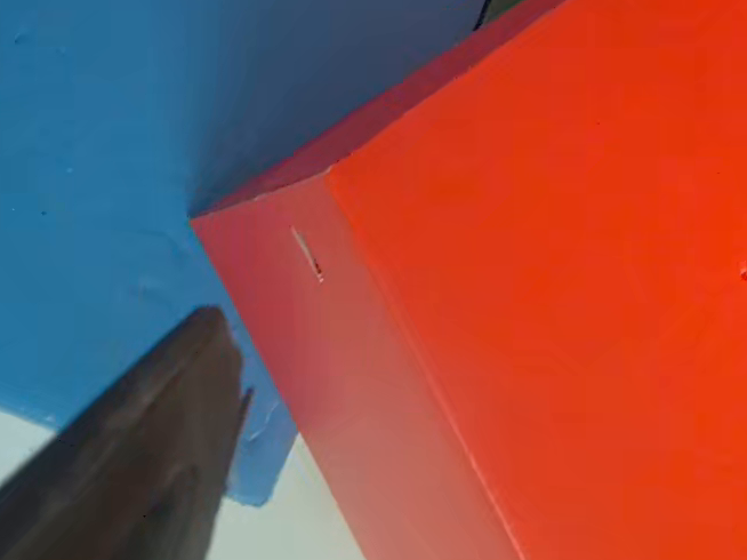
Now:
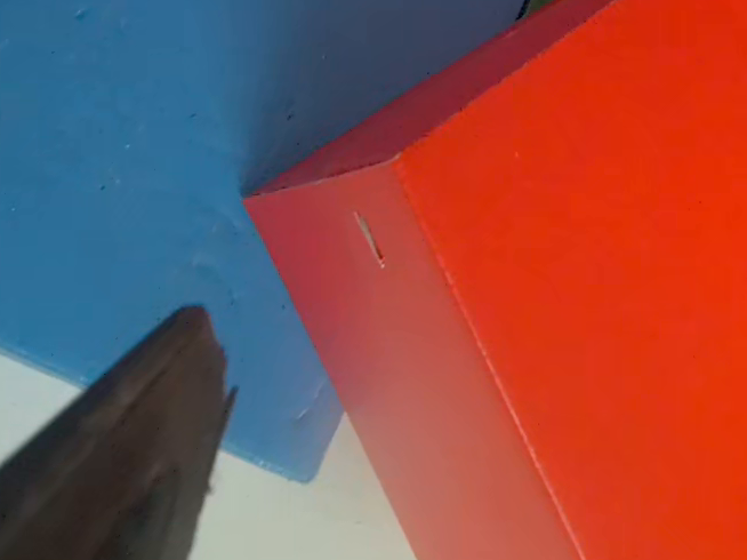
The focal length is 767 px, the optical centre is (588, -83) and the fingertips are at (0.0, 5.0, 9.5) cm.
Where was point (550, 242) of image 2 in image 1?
[491, 248]
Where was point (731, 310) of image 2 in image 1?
[680, 311]
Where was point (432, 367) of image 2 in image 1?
[375, 381]
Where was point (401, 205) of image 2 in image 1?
[336, 216]
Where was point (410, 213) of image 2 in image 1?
[345, 224]
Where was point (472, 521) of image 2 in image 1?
[419, 528]
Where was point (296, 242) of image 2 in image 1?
[242, 261]
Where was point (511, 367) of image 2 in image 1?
[448, 372]
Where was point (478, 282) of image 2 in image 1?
[415, 291]
